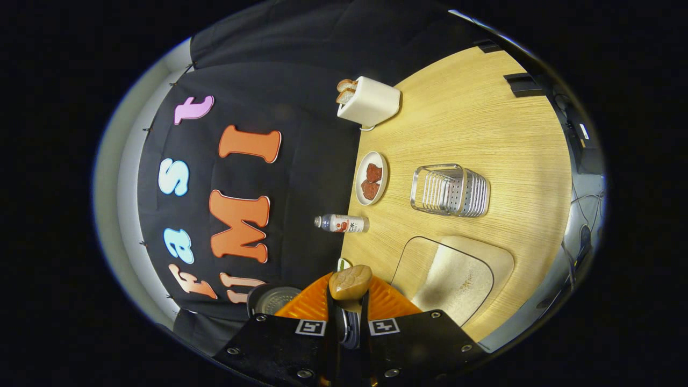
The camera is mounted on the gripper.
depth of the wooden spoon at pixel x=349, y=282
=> Estimated at 103 mm.
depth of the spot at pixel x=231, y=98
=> Estimated at 550 mm.
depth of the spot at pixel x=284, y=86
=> Estimated at 627 mm.
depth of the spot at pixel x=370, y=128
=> Estimated at 675 mm.
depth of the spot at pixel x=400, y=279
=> Estimated at 394 mm.
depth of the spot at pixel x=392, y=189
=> Estimated at 507 mm.
